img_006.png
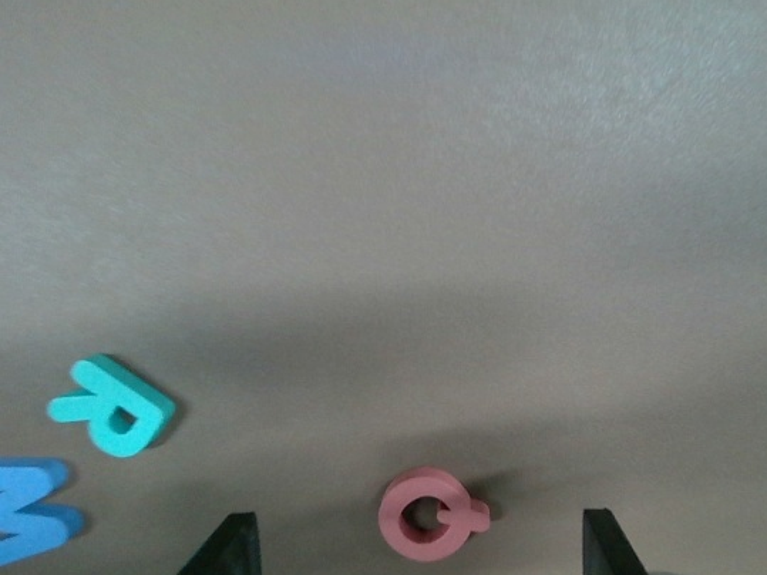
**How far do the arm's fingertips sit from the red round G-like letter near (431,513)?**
I estimate 3.9 cm.

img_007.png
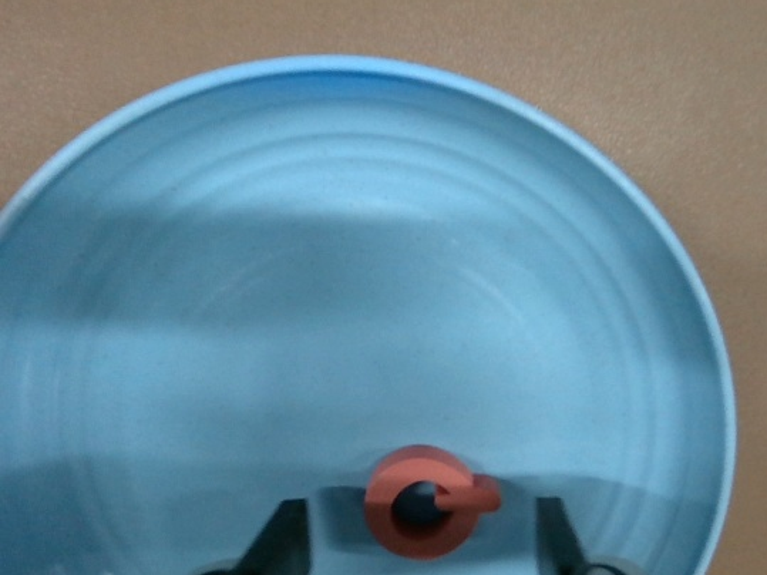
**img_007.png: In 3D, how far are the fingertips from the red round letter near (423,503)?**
Looks like 0.8 cm.

